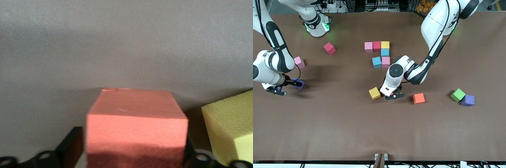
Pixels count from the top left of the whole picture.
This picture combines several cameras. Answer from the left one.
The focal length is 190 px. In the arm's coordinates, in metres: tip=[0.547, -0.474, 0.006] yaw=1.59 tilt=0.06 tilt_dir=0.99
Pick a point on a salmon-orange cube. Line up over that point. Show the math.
Salmon-orange cube: at (136, 138)
Spot straight below the gripper: (129, 140)
Offset right in the image ≈ 0.006 m
Offset up in the image ≈ 0.029 m
Image right, in the arm's axes = (cos(yaw), sin(yaw)) = (cos(1.59), sin(1.59)) = (-0.019, 1.000)
Image up, in the arm's axes = (-sin(yaw), cos(yaw)) = (-1.000, -0.019)
Move = offset right * image right + offset up * image up = 0.006 * (-0.019, 1.000) + 0.029 * (-1.000, -0.019) = (-0.029, 0.005) m
Target = tip + move = (0.547, -0.474) + (-0.029, 0.005) = (0.518, -0.469) m
Length of the move = sqrt((-0.029)^2 + 0.005^2) = 0.029 m
Lined up already (within 0.02 m)? 0.029 >= 0.02, so no
